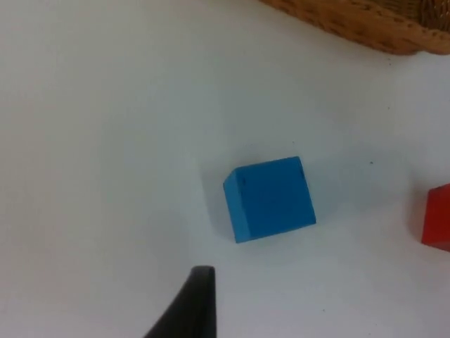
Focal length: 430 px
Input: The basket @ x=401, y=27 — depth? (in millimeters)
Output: 331mm
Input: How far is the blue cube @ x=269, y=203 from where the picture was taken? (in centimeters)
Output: 29.2cm
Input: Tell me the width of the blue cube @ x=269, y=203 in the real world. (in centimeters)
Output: 6.3cm
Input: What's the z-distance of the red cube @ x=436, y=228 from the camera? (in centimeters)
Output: 34.8cm
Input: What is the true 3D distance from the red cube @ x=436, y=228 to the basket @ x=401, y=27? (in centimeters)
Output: 16.0cm
